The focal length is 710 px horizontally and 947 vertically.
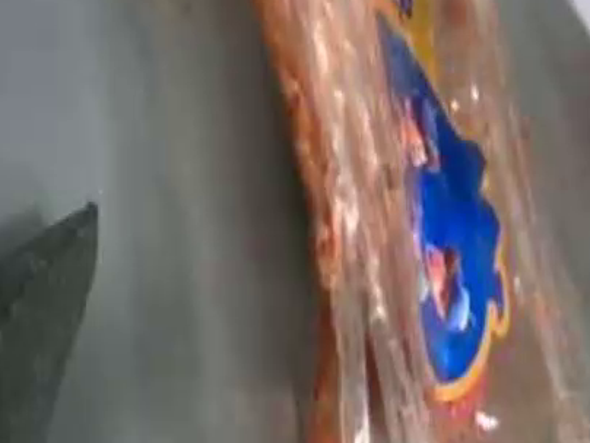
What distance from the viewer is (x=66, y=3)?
0.15m

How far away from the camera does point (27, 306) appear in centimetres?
10.0

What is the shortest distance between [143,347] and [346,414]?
0.04 metres

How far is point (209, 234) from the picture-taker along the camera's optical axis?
0.523 feet

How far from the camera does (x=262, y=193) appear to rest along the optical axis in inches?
6.93

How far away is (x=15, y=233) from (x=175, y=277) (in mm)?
35

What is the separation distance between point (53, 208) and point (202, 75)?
5.2 centimetres

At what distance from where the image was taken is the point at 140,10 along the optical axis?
163 millimetres

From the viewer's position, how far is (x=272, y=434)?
15.7 cm

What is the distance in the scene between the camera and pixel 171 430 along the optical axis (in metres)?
0.14

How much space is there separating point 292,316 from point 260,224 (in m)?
0.02

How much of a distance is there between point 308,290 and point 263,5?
5.6cm

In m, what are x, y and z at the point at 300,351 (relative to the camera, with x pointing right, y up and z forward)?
(0.002, -0.024, 0.170)

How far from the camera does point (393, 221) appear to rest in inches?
5.70

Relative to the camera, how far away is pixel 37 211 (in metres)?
0.13

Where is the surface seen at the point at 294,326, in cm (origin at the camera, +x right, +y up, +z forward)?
(0.0, -1.9, 17.1)

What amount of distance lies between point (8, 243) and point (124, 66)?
0.04m

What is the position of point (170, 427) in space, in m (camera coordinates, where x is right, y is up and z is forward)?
(-0.024, -0.030, 0.138)
